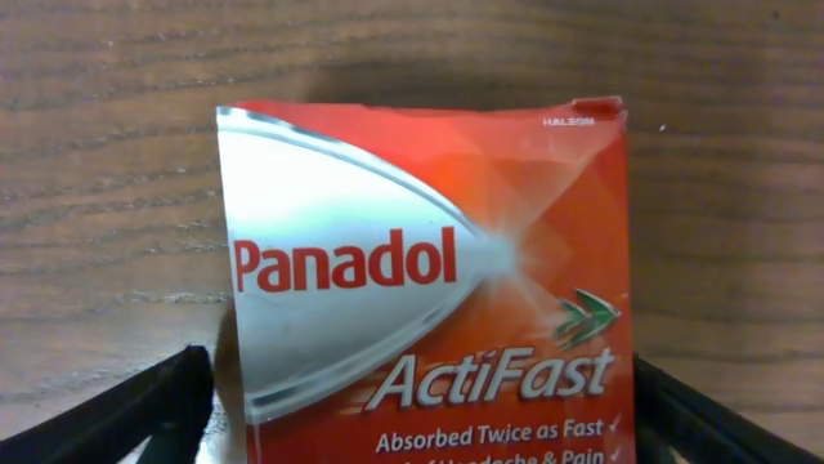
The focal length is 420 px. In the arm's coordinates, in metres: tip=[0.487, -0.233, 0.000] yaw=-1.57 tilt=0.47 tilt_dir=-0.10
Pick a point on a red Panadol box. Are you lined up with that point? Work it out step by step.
Red Panadol box: at (425, 284)
Going straight down, the gripper lands at: (407, 383)
Error right in the image ≈ 0.001 m
Error up in the image ≈ 0.025 m
Image right, in the arm's axes = (cos(yaw), sin(yaw)) = (cos(-1.57), sin(-1.57)) = (0.001, -1.000)
Image up, in the arm's axes = (-sin(yaw), cos(yaw)) = (1.000, 0.001)
Move = error right × image right + error up × image up = 0.001 × (0.001, -1.000) + 0.025 × (1.000, 0.001) = (0.025, -0.001) m
New position = tip + move = (0.487, -0.233) + (0.025, -0.001) = (0.512, -0.234) m
Length of the move = √(0.025² + (-0.001)²) = 0.025 m
Lined up (within 0.02 m)? 0.025 ≥ 0.02, so no
